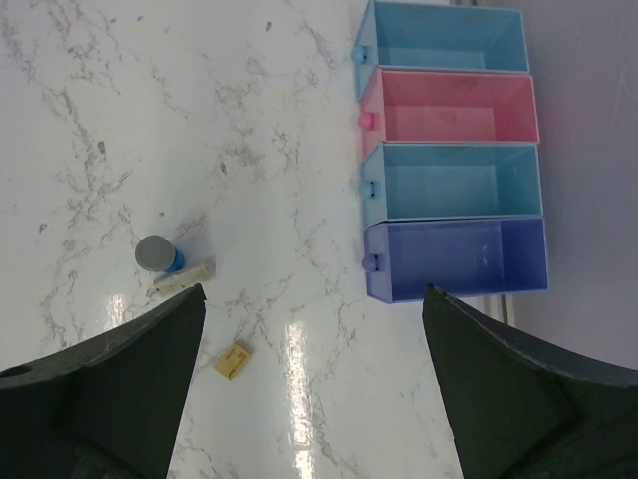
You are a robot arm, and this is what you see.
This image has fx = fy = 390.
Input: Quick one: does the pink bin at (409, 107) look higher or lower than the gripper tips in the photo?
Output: Higher.
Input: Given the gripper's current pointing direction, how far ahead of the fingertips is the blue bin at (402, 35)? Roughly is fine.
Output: ~379 mm.
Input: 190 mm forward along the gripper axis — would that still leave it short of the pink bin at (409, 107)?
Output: Yes.
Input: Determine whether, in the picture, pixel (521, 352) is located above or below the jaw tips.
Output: Below.
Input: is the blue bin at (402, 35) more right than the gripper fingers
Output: Yes.
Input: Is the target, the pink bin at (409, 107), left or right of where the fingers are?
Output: Right.
